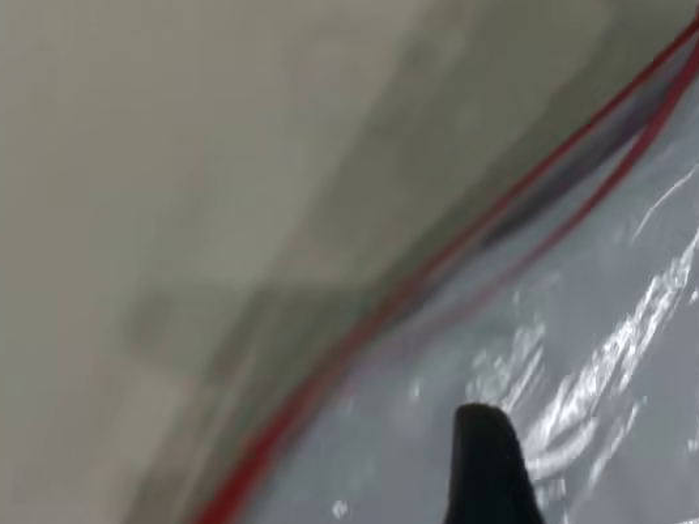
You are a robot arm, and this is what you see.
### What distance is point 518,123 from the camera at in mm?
304

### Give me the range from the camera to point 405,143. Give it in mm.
301

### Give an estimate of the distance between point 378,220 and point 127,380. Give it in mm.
108

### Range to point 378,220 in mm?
297

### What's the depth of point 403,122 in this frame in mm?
302

